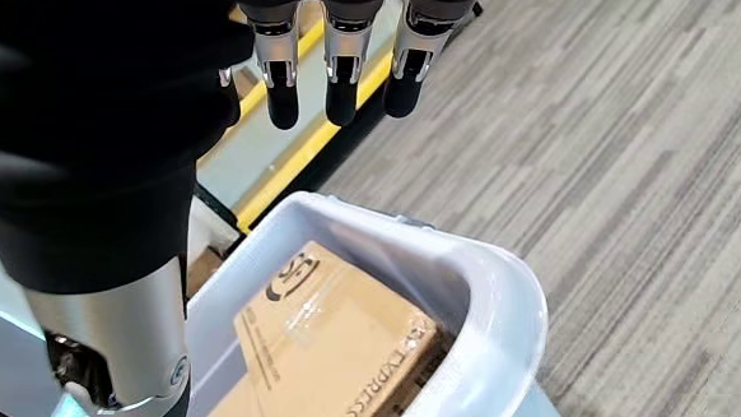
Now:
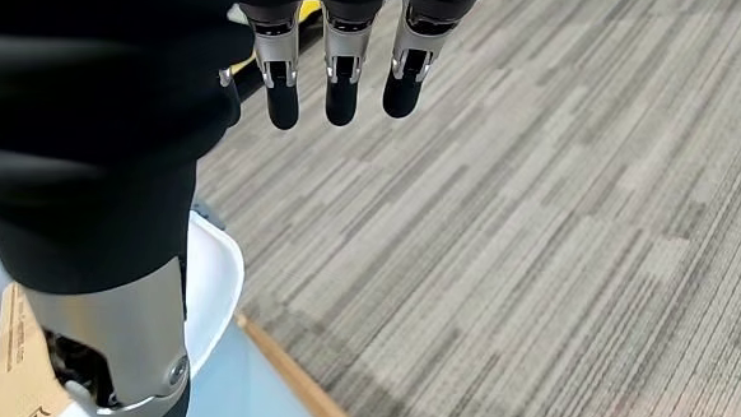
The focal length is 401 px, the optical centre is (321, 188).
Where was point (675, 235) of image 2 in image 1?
out of view
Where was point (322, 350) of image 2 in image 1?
hidden
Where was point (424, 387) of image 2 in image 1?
out of view
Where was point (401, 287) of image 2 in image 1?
[611, 304]
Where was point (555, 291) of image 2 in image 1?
out of view
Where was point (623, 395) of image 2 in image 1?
out of view
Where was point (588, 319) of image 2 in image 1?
out of view
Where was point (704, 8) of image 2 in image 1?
out of view
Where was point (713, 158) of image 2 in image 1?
out of view
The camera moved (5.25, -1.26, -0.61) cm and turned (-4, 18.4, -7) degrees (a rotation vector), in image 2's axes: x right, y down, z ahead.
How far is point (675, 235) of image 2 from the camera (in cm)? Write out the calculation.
Match in image 1: out of view, so can't triangulate
Depth by eye ~ 55.6 cm
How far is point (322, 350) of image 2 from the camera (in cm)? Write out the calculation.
Match in image 1: hidden, so can't triangulate
Depth by eye ~ 68.9 cm
